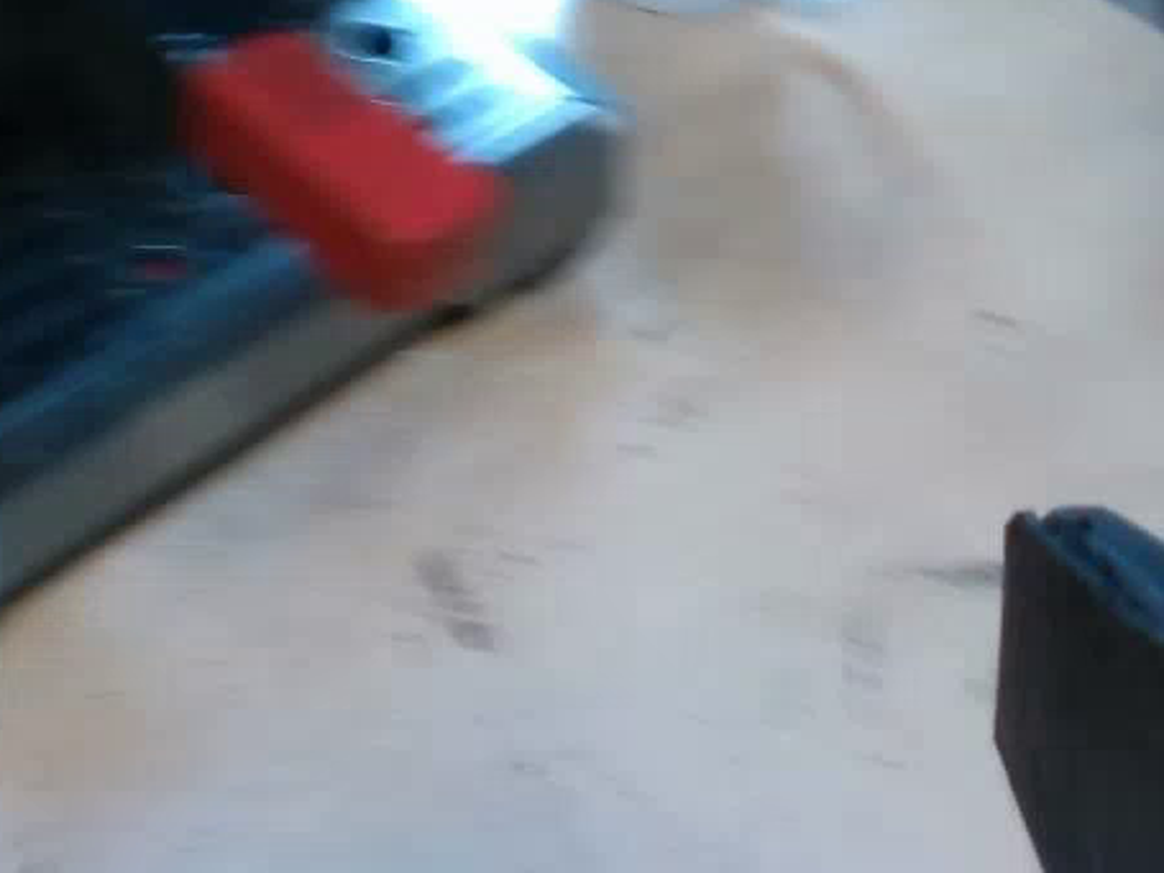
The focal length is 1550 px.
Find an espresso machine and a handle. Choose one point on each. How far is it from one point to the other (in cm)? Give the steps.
Espresso machine: pixel (126, 387), depth ≈ 36.6 cm
Handle: pixel (338, 172), depth ≈ 21.8 cm
Difference across the image ≈ 7.2 cm
Depth difference = 36.6 - 21.8 = 14.8 cm
Straight-line distance = √(difference across the image² + depth difference²) = √(7.2² + 14.8²) = 16.5 cm
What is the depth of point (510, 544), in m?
0.414
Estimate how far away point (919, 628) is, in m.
0.416
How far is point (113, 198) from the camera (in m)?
0.407
